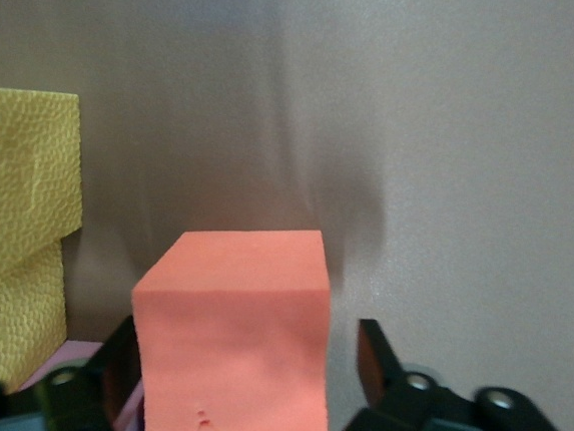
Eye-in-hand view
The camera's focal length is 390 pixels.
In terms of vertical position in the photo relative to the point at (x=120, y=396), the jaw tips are further up.
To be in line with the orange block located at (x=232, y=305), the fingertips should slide 0.1 in left.
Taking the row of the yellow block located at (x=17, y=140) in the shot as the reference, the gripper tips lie below it.
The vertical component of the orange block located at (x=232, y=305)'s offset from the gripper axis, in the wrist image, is 1.3 in up.
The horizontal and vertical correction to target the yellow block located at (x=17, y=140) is 3.0 in left and 3.3 in up.
